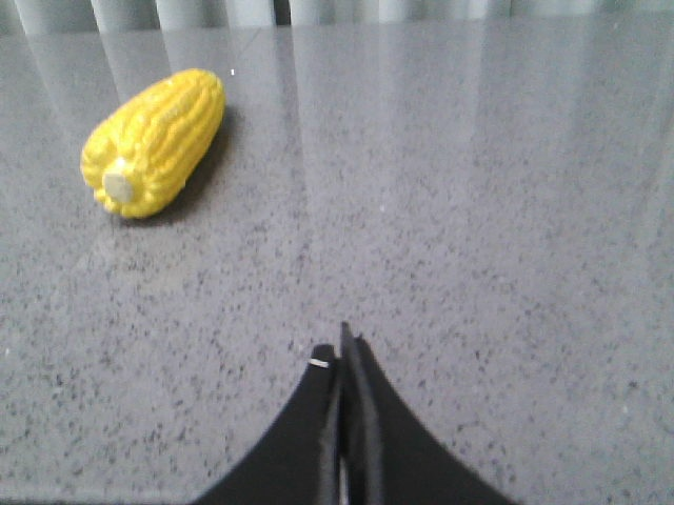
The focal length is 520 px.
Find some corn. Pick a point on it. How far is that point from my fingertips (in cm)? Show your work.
Where the fingertips would meet: pixel (346, 382), depth ≈ 11.7 cm
Corn: pixel (141, 155), depth ≈ 25.7 cm
Ahead = object depth - fingertip depth = 25.7 - 11.7 = 14.0 cm
Right of the fingertips ≈ -9.8 cm
Down from the fingertips ≈ -7.4 cm
Straight-line distance = √(ahead² + right² + down²) = √(14.0² + (-9.8)² + (-7.4)²) = 18.6 cm
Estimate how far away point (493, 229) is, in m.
0.258
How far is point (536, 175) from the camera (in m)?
0.303
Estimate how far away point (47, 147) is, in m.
0.374
